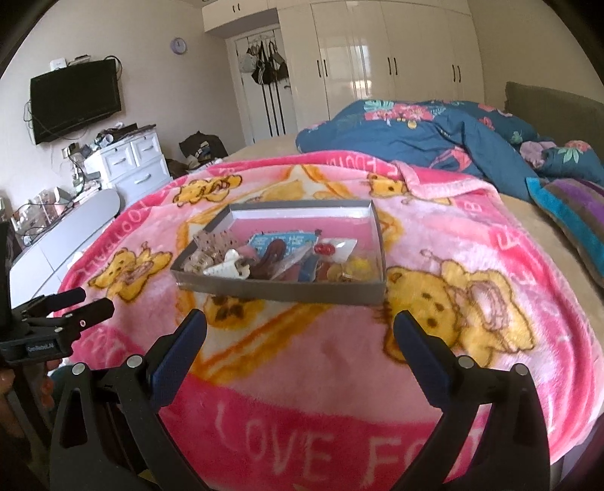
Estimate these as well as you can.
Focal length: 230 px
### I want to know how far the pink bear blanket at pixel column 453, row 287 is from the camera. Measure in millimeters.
It's 257mm away.

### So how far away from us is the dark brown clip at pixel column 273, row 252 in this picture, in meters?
0.369m, roughly.

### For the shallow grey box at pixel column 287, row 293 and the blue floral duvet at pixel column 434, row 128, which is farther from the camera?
It's the blue floral duvet.

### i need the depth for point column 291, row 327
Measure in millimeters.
Somewhere near 254mm.

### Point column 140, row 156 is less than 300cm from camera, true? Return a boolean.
true

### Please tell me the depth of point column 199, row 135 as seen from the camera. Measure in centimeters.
Somewhere near 209.4cm.

